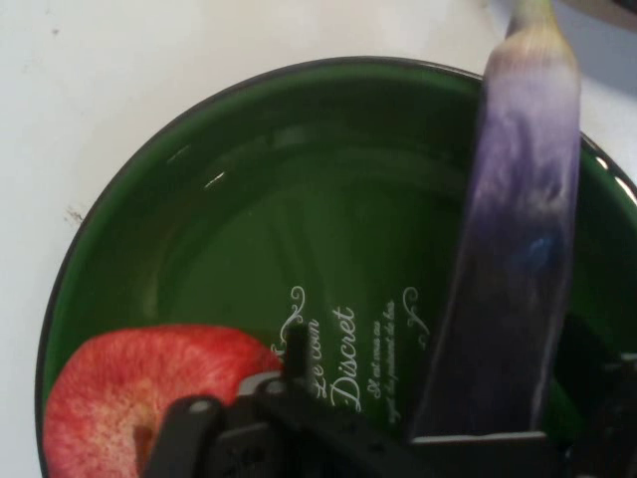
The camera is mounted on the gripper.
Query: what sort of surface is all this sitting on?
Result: it's sitting on a plain white surface with a few small marks.
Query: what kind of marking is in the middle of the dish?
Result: white decorative lettering with swirls
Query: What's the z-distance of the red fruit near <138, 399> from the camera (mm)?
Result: 174 millimetres.
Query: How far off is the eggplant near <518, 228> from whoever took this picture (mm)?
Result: 168 millimetres.
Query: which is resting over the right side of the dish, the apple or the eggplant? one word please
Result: eggplant
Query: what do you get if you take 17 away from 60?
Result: 43
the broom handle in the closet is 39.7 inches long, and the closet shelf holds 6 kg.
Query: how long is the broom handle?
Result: 39.7 inches
